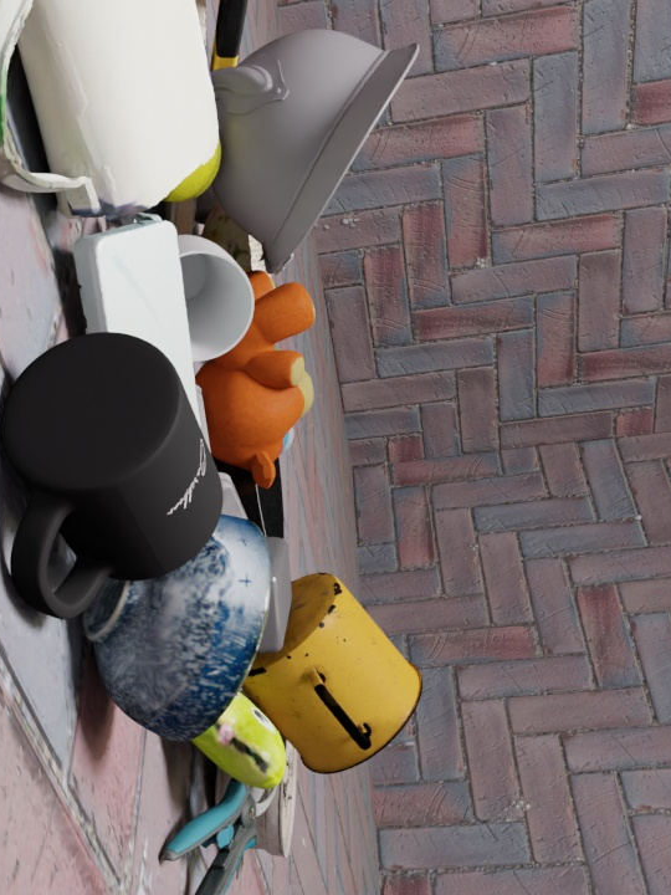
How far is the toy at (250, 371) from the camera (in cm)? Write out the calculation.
Edge pixels: (303, 286), (217, 461)
Physical span ~ 15.1 cm
Apparent span = sqrt((303 - 217)**2 + (461 - 286)**2) = 195 px
Focal length ~ 1140 px
Depth = focal length * physical span / apparent span = 1140 * 15.1 / 195 = 88.3 cm
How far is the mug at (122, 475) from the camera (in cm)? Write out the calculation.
Edge pixels: (81, 335), (81, 615)
Physical span ~ 12.2 cm
Apparent span = 615 - 335 = 280 px
Depth = focal length * physical span / apparent span = 1140 * 12.2 / 280 = 49.7 cm
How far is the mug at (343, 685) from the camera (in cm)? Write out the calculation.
Edge pixels: (291, 582), (409, 721)
Physical span ~ 12.0 cm
Apparent span = sqrt((409 - 291)**2 + (721 - 582)**2) = 182 px
Depth = focal length * physical span / apparent span = 1140 * 12.0 / 182 = 75.2 cm
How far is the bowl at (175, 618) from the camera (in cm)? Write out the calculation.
Edge pixels: (96, 664), (270, 562)
Physical span ~ 9.8 cm
Apparent span = sqrt((270 - 96)**2 + (664 - 562)**2) = 202 px
Depth = focal length * physical span / apparent span = 1140 * 9.8 / 202 = 55.3 cm
